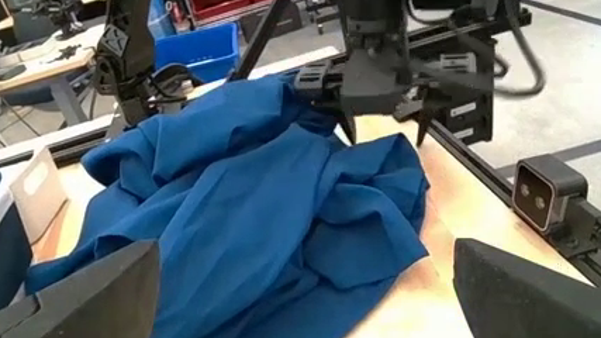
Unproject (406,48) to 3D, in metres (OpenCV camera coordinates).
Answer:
(0.098, -0.112, 0.438)

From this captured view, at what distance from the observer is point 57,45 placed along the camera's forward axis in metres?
1.987

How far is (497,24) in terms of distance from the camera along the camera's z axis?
74.3 centimetres

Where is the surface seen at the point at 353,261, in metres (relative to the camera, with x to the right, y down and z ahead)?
(0.041, 0.073, 0.360)

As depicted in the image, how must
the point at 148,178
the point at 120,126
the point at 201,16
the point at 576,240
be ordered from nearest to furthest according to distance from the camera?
the point at 576,240 → the point at 148,178 → the point at 120,126 → the point at 201,16

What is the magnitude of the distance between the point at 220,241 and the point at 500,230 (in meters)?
0.229

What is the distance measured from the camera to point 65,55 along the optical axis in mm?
1814

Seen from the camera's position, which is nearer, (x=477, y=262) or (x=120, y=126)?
(x=477, y=262)

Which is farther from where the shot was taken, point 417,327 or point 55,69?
point 55,69

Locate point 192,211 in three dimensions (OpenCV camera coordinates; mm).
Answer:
(-78, 31, 321)

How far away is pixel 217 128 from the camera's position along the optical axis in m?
0.394

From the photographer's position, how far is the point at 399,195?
0.373 meters

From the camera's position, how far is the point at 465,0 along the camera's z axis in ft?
1.238

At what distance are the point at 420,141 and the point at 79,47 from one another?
5.877 ft

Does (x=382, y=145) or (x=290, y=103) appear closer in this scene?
(x=382, y=145)

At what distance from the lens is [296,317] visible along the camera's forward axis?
0.343 meters

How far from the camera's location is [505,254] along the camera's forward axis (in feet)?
0.320

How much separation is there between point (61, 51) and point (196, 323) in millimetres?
1971

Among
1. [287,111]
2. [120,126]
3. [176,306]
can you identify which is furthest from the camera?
[120,126]

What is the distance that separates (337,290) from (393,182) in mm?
98

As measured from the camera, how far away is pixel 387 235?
0.346 meters

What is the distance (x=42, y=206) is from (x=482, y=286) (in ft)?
1.871

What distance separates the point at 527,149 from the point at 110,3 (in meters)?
1.832
